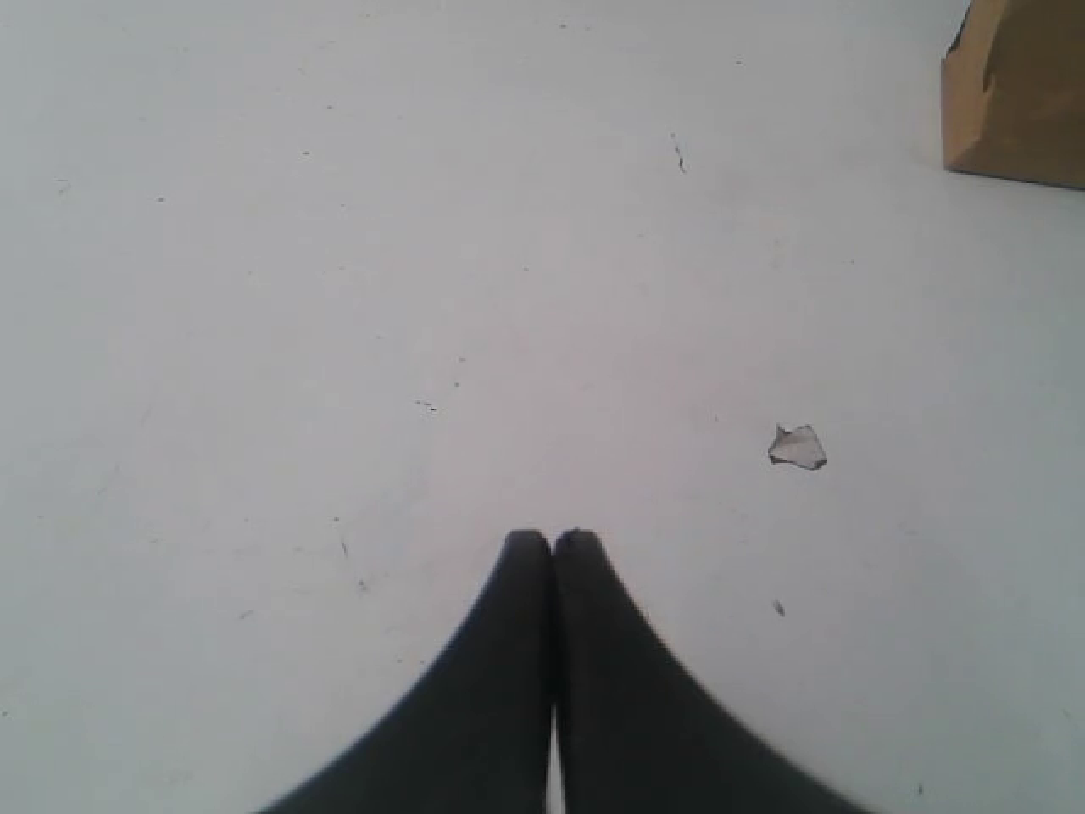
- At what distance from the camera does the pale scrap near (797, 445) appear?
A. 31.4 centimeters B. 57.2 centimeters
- A. 31.4 centimeters
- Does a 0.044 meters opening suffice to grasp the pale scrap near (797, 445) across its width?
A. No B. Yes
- B. Yes
